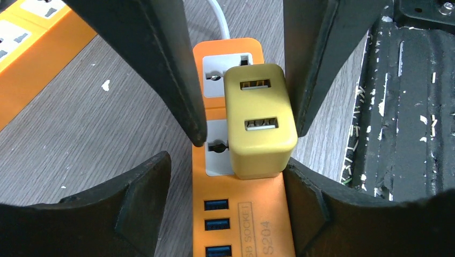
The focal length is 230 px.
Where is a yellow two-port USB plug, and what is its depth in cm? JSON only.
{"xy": [258, 120], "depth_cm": 8.8}
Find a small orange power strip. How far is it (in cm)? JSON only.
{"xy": [239, 214], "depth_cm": 11.2}
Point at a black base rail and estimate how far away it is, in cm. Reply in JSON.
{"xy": [408, 107], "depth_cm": 17.0}
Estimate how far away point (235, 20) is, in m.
0.216
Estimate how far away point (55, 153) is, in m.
0.165
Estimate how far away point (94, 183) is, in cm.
15.5
